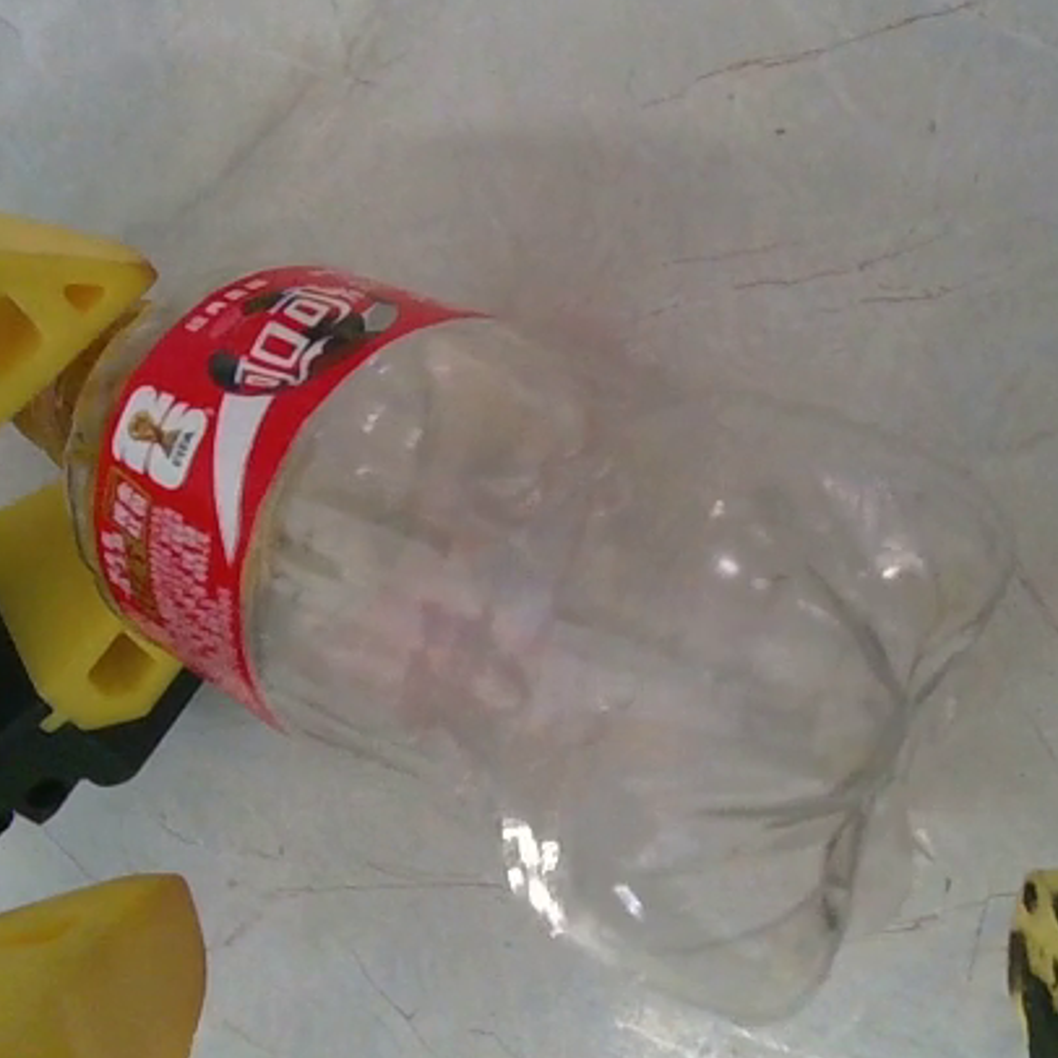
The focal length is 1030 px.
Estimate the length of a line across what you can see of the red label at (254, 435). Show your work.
Physical size ≈ 5.4 cm
Opposite edges: (156, 639), (334, 271)
Size in pixels = √((334 - 156)² + (639 - 271)²) = 409 px
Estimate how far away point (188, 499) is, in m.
0.120
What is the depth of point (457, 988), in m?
0.173
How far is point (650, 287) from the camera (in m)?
0.154
